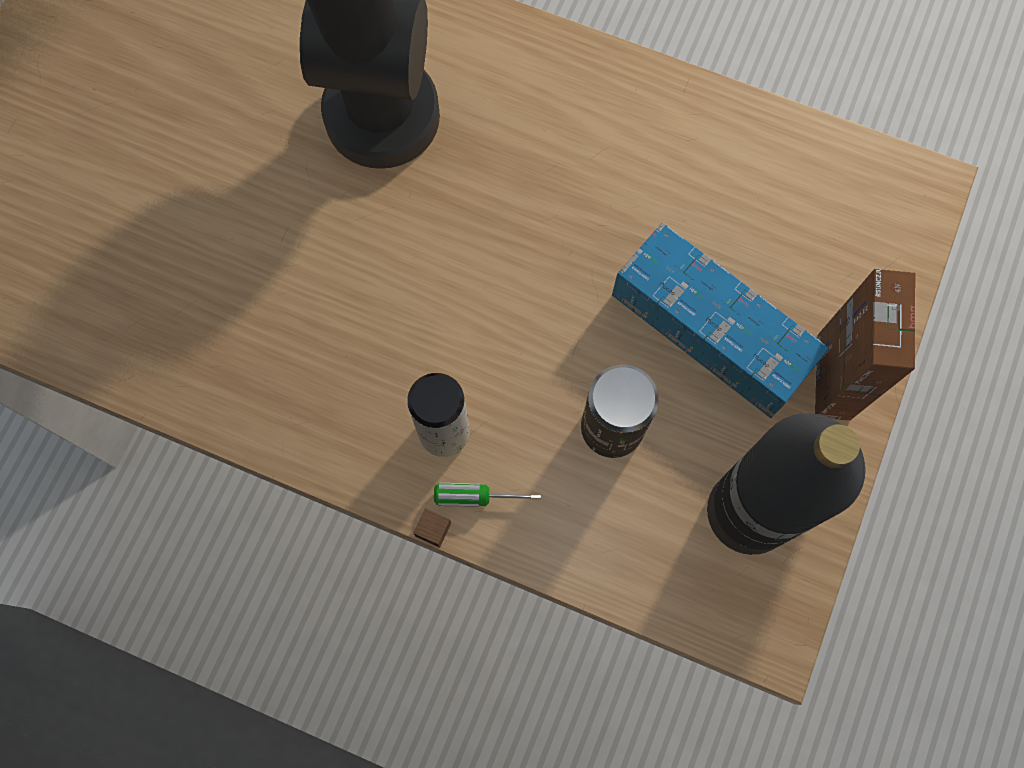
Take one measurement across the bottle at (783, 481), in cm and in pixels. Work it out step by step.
True span ≈ 8.9 cm
Edge pixels: (760, 439), (810, 529)
Span in the image = √((810 − 760)² + (529 − 439)²) = 103 px
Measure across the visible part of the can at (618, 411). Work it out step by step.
True span ≈ 6.2 cm
Edge pixels: (588, 396), (648, 426)
Span in the image = √((648 − 588)² + (426 − 396)²) = 67 px
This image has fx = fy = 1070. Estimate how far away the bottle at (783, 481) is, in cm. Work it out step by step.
Distance from the camera = focal length × true span ÷ span in the image = 1070 × 8.9 ÷ 103 = 92.5 cm
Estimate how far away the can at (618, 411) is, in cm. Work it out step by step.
Distance from the camera = focal length × true span ÷ span in the image = 1070 × 6.2 ÷ 67 = 99.0 cm
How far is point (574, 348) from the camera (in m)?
1.145
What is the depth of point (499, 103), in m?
1.225
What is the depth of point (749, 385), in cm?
109.1
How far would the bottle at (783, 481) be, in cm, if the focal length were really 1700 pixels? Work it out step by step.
Distance from the camera = focal length × true span ÷ span in the image = 1700 × 8.9 ÷ 103 = 146.9 cm
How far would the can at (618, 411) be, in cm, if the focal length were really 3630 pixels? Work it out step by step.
Distance from the camera = focal length × true span ÷ span in the image = 3630 × 6.2 ÷ 67 = 335.9 cm
